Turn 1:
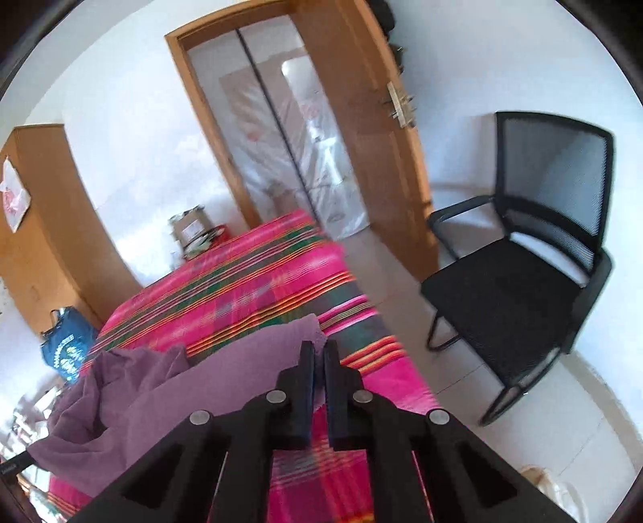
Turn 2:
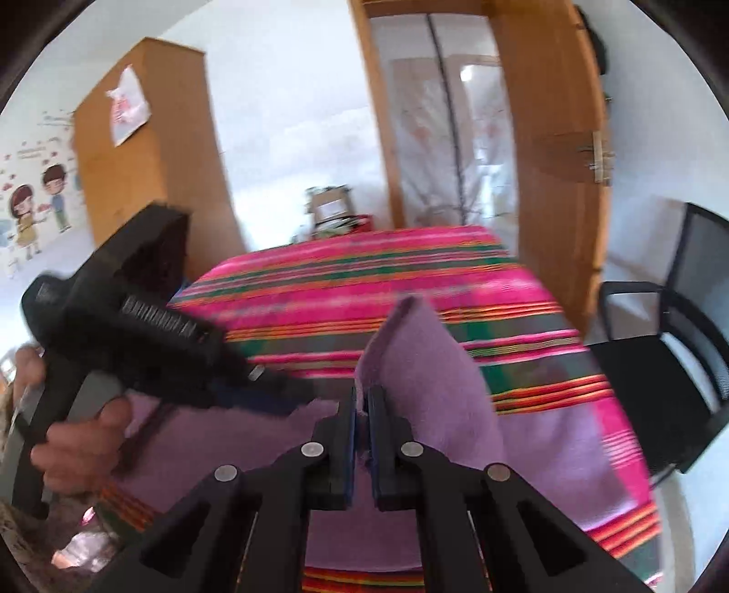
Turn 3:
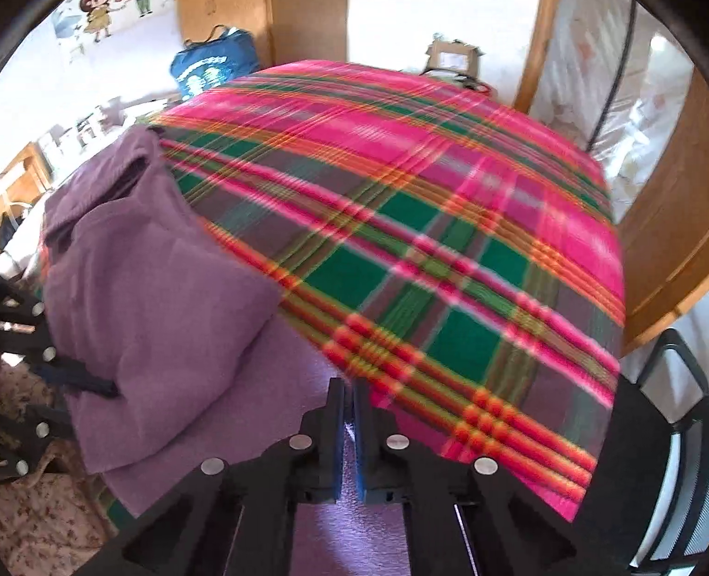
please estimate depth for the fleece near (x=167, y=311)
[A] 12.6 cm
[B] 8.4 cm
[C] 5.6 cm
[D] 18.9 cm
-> [A] 12.6 cm
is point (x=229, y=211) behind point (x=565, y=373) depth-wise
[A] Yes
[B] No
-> [A] Yes
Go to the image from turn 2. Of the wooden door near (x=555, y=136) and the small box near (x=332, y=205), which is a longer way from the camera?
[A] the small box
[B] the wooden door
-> [A] the small box
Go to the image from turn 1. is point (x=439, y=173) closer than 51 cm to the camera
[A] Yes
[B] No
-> [B] No
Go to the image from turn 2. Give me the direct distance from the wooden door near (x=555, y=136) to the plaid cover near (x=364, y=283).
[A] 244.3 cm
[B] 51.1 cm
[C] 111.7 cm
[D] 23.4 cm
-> [C] 111.7 cm
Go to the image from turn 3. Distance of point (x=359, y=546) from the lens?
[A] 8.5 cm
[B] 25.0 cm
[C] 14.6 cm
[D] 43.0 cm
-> [A] 8.5 cm
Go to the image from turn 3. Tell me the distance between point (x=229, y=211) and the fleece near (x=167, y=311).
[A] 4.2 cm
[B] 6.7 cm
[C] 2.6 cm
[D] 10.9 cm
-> [D] 10.9 cm
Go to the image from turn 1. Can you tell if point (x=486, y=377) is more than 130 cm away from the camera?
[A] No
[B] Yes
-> [A] No
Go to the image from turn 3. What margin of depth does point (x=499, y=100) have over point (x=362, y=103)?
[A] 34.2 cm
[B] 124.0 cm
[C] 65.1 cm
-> [C] 65.1 cm
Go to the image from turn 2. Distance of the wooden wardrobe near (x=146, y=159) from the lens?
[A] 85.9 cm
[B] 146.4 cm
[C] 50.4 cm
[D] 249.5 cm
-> [A] 85.9 cm
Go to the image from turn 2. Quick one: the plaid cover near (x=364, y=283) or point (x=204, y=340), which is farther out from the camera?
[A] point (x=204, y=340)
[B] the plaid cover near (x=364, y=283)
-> [B] the plaid cover near (x=364, y=283)
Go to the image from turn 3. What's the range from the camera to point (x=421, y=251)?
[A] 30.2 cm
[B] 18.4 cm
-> [B] 18.4 cm
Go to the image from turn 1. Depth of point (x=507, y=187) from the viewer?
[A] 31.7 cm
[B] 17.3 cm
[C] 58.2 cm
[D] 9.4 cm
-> [C] 58.2 cm
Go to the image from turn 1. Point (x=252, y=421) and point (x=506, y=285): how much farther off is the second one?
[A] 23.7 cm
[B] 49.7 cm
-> [B] 49.7 cm
